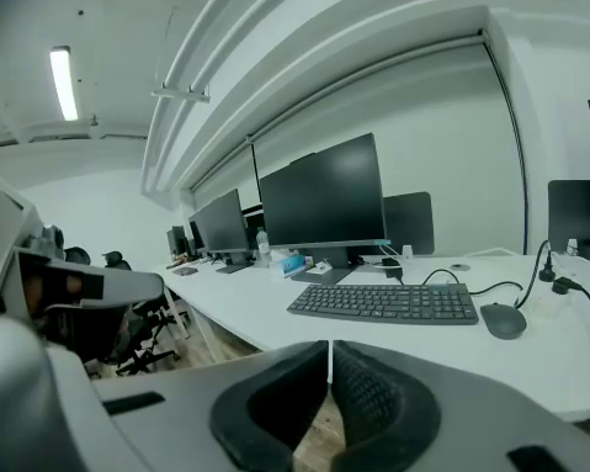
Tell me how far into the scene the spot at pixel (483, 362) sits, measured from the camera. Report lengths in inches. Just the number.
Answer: 5.3
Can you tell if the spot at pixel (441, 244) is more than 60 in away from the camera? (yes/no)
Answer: no
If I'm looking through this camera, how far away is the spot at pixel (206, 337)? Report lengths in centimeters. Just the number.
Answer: 90.9
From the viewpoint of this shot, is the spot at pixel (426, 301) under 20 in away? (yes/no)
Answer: yes
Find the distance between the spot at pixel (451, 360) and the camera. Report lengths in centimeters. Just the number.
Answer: 16.6
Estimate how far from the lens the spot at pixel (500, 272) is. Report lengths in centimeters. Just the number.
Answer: 31.0
